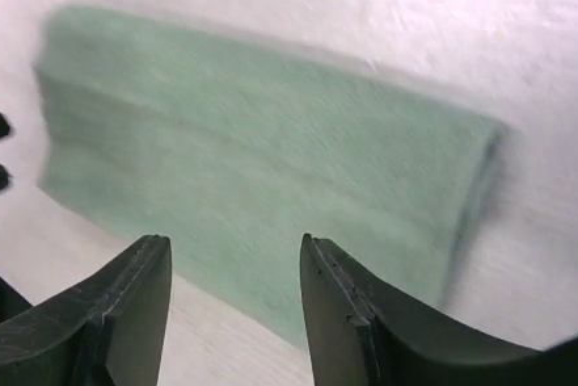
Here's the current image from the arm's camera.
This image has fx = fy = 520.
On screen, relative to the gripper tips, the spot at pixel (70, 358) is lower.
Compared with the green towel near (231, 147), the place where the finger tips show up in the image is lower.
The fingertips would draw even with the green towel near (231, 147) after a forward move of 10.6cm.
